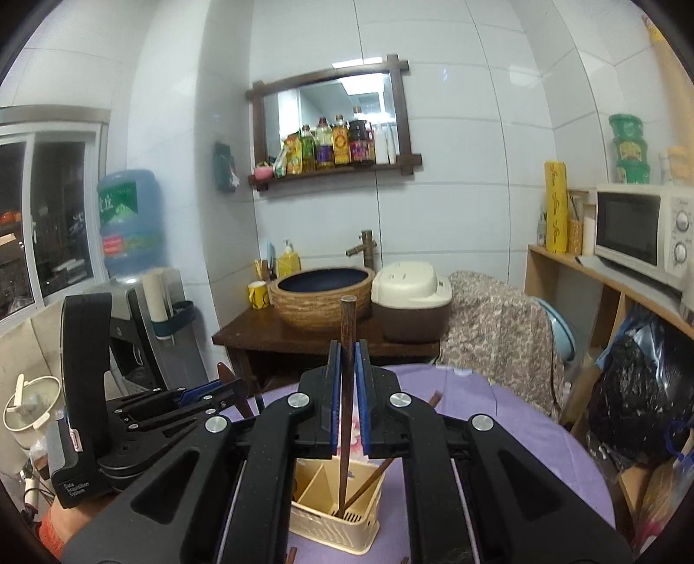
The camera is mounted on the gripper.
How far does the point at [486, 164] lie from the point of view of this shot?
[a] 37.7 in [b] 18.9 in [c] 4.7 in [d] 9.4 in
a
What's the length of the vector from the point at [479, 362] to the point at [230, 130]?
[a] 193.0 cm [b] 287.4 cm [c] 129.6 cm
c
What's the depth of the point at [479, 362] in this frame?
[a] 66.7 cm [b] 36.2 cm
a
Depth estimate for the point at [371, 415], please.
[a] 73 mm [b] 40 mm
a
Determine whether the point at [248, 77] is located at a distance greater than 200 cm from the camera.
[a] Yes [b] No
b
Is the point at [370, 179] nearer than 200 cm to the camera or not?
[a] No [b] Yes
b
